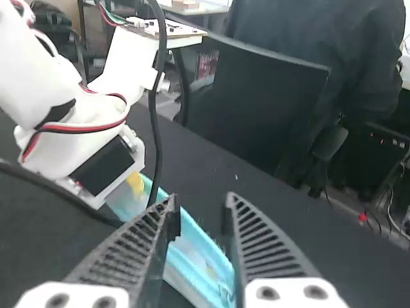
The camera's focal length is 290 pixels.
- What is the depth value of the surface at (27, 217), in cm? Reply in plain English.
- The z-distance from the camera to the surface at (27, 217) is 39.3 cm.
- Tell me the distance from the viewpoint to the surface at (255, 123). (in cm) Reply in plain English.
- Looking through the camera, the surface at (255, 123) is about 69.2 cm away.
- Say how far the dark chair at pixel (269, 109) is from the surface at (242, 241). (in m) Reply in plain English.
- Taking depth into account, the dark chair at pixel (269, 109) and the surface at (242, 241) are 0.587 m apart.
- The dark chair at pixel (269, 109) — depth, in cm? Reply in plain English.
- The estimated depth of the dark chair at pixel (269, 109) from the camera is 65.3 cm.
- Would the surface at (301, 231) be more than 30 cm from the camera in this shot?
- yes
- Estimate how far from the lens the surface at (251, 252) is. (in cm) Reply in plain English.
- Measured from the camera, the surface at (251, 252) is 9.2 cm away.
